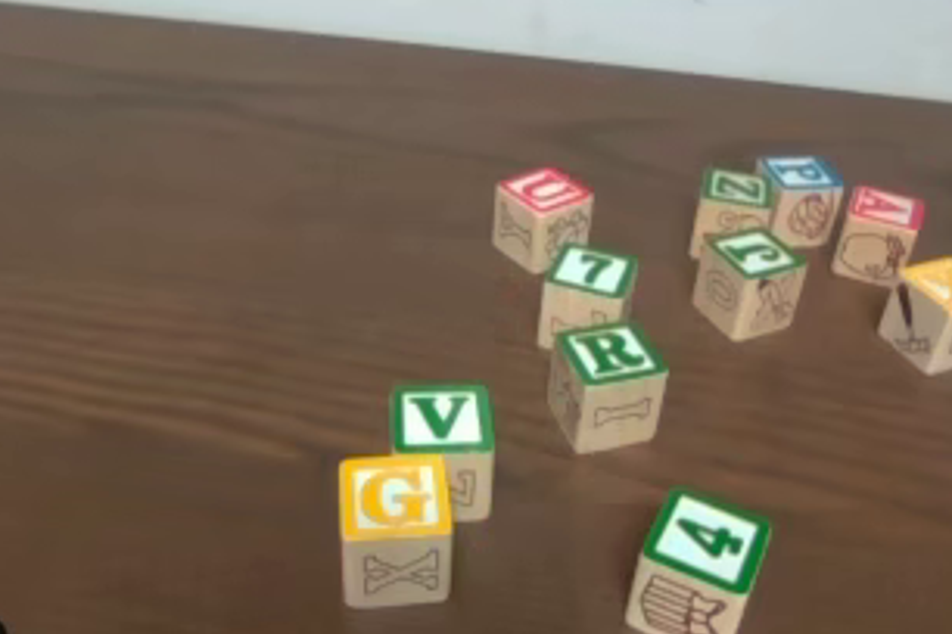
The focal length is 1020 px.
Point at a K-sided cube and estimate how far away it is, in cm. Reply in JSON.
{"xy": [704, 539], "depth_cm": 27.3}
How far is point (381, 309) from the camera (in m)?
0.396
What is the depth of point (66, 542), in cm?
29.6
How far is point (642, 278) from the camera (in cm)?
42.5
